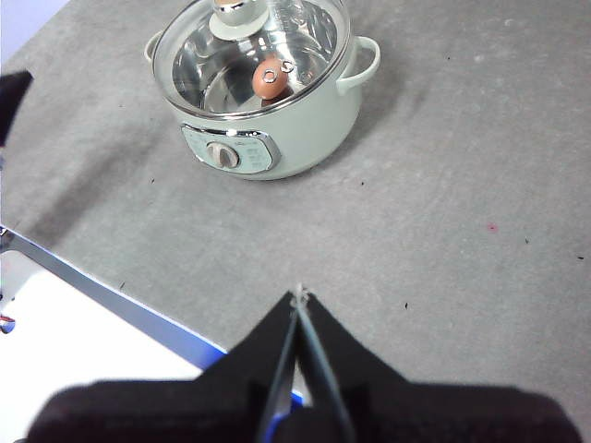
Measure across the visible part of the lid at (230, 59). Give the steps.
Real span: about 22.4 cm
Edge pixels: (153, 59), (339, 59)
Span in the image = 339 - 153 = 186 px
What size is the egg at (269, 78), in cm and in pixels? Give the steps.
Real span: about 4.7 cm
Edge pixels: (252, 86), (286, 72)
Span in the image = sqrt((286 - 252)^2 + (86 - 72)^2) = 37 px
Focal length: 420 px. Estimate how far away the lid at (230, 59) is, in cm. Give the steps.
Depth = focal length * real span / span in the image = 420 * 22.4 / 186 = 50.6 cm
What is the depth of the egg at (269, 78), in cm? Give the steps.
Depth = focal length * real span / span in the image = 420 * 4.7 / 37 = 53.4 cm
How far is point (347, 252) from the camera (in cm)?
48.5
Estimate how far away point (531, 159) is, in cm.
49.4
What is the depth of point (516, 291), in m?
0.427
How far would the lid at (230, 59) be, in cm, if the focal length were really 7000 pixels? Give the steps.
Depth = focal length * real span / span in the image = 7000 * 22.4 / 186 = 843.0 cm
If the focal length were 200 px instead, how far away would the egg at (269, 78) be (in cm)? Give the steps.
Depth = focal length * real span / span in the image = 200 * 4.7 / 37 = 25.4 cm
